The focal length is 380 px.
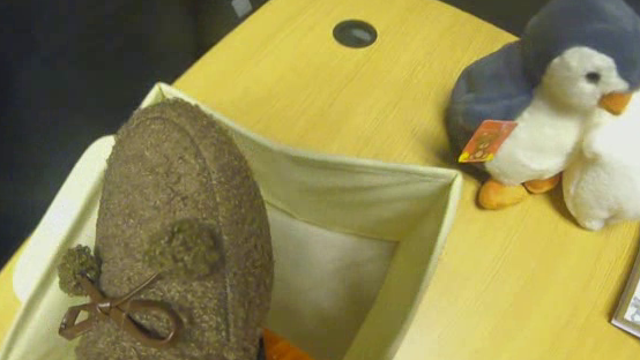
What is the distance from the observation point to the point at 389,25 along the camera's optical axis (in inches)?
18.42

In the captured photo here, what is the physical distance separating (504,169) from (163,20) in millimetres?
760

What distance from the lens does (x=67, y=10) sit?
514mm

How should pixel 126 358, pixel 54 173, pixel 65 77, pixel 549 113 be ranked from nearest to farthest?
1. pixel 126 358
2. pixel 549 113
3. pixel 65 77
4. pixel 54 173

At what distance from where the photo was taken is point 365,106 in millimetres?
415

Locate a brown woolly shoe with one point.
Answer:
(177,241)

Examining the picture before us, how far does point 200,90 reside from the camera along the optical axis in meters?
0.45

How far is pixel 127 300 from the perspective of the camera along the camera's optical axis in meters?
0.11

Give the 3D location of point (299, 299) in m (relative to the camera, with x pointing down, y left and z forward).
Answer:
(0.119, 0.015, 0.316)

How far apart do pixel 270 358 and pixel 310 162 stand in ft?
0.43

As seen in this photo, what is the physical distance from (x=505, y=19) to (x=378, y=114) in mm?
295

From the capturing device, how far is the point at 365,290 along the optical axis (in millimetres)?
315

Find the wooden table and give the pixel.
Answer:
(512,334)

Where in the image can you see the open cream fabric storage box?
(408,218)

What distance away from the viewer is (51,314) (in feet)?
0.60

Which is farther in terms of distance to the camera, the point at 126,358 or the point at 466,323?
the point at 466,323

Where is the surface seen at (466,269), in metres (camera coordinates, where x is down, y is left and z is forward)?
(0.094, -0.142, 0.334)

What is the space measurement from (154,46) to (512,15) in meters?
0.73

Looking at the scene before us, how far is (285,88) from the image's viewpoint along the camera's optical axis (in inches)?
17.15

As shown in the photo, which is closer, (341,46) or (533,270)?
(533,270)
